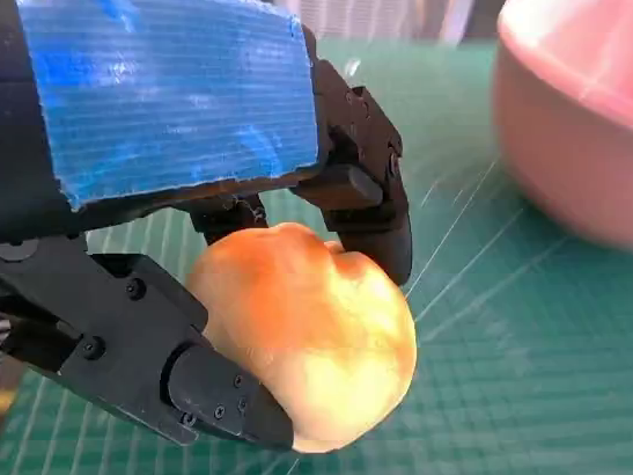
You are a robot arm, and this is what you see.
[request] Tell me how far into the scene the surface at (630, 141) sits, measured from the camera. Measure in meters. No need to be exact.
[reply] Roughly 0.18 m.
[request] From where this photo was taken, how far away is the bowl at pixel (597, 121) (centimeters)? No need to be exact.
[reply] 19 cm or so.
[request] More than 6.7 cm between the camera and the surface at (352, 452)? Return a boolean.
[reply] true
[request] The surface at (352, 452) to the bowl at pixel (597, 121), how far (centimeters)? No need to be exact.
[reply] It's about 17 cm.
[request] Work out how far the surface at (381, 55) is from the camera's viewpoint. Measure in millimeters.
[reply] Estimated at 411 mm.
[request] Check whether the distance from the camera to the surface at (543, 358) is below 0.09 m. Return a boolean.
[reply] false
